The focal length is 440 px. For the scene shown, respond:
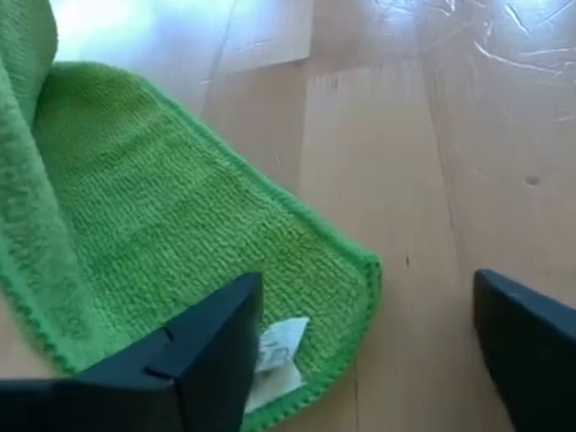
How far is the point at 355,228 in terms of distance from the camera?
125mm

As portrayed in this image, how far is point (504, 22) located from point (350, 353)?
146mm

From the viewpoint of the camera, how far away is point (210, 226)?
5.40 inches

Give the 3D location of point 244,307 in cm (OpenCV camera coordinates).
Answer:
(-0.8, 1.8, 8.6)

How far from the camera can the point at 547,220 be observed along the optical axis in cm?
11.3

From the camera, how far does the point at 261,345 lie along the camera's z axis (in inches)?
4.29

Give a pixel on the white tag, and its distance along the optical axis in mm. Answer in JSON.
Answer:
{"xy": [273, 349], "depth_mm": 107}

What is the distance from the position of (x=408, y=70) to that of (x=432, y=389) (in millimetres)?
115

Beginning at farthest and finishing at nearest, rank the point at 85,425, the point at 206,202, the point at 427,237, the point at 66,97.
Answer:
the point at 66,97 > the point at 206,202 > the point at 427,237 > the point at 85,425

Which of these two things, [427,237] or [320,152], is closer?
[427,237]

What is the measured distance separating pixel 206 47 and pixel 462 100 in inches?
4.92

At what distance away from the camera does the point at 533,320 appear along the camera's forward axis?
75mm

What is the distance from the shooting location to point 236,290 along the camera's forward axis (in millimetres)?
91

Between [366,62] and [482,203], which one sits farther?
[366,62]

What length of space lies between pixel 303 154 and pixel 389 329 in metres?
0.068

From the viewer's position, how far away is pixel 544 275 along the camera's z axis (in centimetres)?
10.4

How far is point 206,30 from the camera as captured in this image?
0.222 meters

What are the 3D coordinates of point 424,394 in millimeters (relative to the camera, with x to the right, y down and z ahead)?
(31, 41, 96)
